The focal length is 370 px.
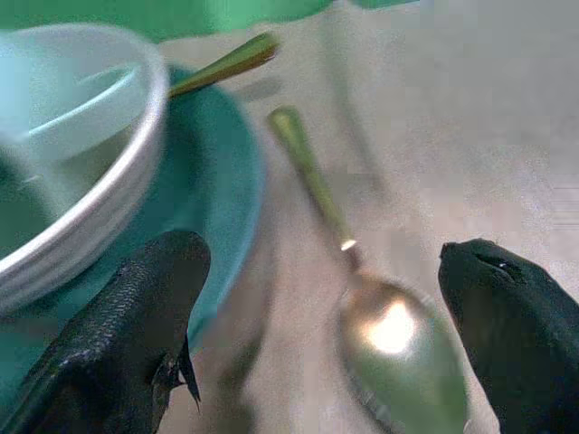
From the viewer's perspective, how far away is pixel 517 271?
0.074m

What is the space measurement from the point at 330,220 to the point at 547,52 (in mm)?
199

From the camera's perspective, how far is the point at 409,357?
139 millimetres

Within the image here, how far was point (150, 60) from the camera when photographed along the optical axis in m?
0.160

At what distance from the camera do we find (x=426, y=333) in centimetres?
14.4

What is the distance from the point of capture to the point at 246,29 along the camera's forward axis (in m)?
0.288

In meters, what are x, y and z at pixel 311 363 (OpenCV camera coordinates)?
(0.008, 0.056, 0.143)

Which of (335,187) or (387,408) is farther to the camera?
(335,187)

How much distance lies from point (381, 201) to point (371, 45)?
144 millimetres

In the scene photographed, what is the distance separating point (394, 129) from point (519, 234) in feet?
0.287

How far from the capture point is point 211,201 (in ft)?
0.559

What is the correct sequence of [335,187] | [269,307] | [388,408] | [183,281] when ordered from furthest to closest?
[335,187] → [269,307] → [388,408] → [183,281]

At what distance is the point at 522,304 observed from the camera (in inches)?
2.65

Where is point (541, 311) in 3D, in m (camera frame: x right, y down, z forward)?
(0.044, 0.016, 0.064)

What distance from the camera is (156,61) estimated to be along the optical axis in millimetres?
160

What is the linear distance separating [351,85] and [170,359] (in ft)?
0.703

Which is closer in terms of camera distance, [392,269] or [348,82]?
[392,269]

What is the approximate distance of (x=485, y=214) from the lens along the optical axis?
0.579 ft

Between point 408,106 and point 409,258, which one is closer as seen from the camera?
point 409,258

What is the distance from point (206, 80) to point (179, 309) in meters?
0.150

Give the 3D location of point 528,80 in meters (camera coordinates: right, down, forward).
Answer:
(0.150, -0.088, 0.231)

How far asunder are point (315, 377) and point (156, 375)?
8.5 centimetres

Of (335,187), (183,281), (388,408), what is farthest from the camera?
(335,187)
